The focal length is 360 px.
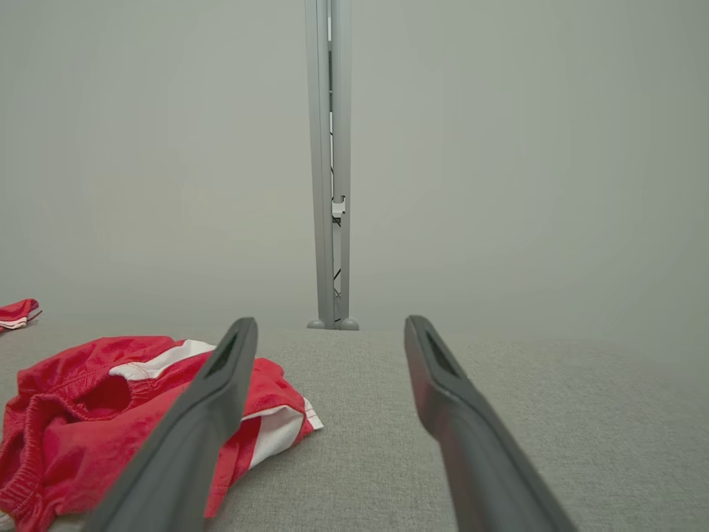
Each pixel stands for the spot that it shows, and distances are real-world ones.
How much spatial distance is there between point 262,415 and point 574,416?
0.871 ft

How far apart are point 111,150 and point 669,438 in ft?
2.848

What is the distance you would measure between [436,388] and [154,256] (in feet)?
2.528

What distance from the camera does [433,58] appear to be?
0.594 metres

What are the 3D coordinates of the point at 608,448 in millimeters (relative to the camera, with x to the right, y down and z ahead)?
(193, 139, 291)

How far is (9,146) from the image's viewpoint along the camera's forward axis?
25.64 inches

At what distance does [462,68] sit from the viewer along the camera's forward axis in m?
0.596

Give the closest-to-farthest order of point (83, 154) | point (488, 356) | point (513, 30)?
point (488, 356), point (513, 30), point (83, 154)

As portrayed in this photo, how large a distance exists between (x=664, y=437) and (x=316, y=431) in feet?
0.922

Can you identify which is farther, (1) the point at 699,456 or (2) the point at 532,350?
(2) the point at 532,350

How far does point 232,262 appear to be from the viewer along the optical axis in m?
0.723

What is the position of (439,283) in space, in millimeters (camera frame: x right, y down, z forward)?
(162, 34, 726)

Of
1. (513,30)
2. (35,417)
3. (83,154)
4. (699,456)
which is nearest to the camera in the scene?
(35,417)

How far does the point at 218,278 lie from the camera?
0.735 meters

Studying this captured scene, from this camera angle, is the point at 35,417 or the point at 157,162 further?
the point at 157,162

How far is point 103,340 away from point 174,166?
0.461 meters

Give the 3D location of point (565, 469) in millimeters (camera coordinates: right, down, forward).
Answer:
(149, 144, 268)

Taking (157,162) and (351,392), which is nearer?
(351,392)

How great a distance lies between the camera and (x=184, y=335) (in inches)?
17.92

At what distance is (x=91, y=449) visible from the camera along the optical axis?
0.202 m

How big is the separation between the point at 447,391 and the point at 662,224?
77.3cm

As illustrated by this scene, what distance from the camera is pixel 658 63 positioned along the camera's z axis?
57.5 cm

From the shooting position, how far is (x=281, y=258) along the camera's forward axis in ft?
2.357
